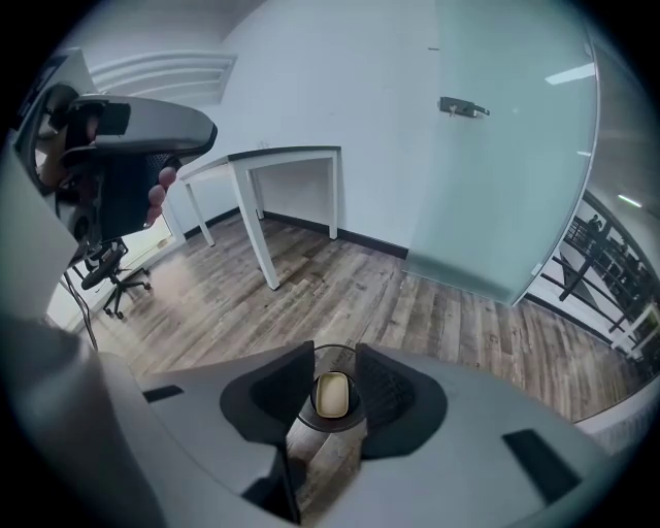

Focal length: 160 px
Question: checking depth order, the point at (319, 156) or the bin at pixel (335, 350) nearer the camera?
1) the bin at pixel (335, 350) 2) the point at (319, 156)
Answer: 1)

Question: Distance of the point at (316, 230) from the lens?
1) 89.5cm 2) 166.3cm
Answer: 2)

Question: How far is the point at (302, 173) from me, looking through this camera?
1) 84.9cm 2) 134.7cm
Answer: 2)

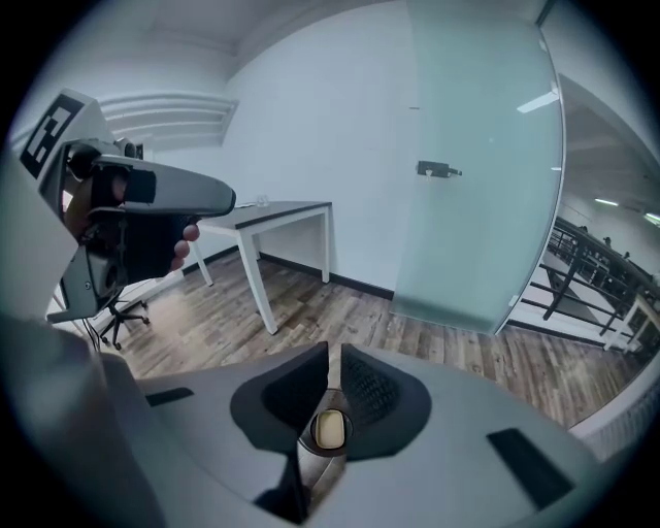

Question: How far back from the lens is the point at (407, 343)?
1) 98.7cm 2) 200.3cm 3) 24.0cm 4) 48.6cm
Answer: 1)

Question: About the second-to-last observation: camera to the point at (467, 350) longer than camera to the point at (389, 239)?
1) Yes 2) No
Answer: 2)

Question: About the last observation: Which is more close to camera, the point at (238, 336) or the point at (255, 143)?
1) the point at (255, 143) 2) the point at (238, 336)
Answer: 2)

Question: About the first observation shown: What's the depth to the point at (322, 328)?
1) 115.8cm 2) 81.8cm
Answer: 2)

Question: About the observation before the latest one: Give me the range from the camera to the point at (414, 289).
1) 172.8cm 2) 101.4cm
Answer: 2)

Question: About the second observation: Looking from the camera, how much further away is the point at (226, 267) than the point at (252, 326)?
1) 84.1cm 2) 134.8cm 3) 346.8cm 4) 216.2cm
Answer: 1)

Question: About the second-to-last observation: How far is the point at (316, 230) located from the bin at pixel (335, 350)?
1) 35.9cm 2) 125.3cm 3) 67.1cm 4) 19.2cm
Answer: 2)

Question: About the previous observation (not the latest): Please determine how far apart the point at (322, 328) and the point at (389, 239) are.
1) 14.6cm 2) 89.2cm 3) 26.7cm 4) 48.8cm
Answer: 2)

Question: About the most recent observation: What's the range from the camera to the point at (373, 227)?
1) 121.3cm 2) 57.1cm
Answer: 1)

